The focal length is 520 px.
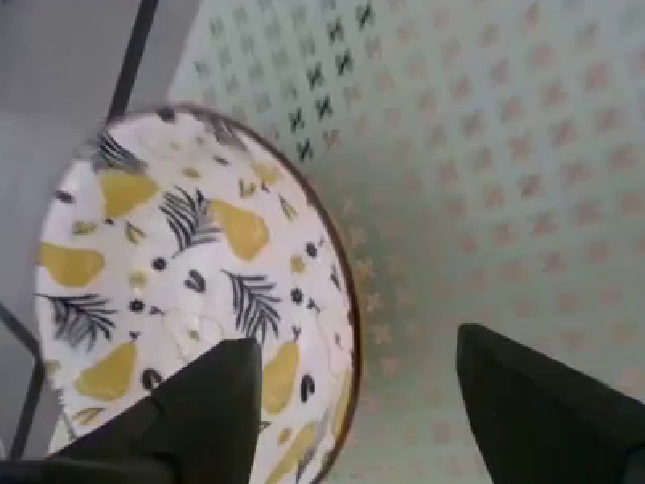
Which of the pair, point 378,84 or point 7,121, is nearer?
point 378,84

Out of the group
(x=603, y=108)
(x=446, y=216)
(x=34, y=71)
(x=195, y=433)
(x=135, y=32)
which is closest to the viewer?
(x=195, y=433)

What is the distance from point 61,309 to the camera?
0.603 ft

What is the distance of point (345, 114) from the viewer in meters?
0.172

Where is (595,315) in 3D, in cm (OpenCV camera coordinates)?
(7.3, 2.0, 14.0)

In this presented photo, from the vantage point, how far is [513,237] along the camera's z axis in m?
0.149

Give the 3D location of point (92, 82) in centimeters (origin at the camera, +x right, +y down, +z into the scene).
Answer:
(-74.2, -51.3, 165.8)

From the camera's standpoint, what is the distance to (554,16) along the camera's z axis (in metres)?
0.142

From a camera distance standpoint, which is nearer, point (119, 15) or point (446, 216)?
point (446, 216)

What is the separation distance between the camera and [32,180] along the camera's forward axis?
1.848 metres

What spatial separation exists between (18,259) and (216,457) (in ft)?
7.122

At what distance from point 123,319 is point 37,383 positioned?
6.717ft

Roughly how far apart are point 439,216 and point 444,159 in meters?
0.017

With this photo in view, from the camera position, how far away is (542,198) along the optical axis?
0.145 m

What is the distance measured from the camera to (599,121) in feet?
0.453

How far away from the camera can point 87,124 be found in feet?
5.519

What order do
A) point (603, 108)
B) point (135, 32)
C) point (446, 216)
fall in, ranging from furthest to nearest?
point (135, 32) > point (446, 216) > point (603, 108)

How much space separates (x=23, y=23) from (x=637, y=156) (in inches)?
85.21

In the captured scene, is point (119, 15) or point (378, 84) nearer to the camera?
point (378, 84)

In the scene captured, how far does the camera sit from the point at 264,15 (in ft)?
0.606

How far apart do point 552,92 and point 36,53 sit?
204.9 centimetres

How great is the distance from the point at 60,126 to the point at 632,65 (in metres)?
1.921

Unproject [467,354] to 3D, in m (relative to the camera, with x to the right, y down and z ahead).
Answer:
(0.028, 0.022, 0.101)
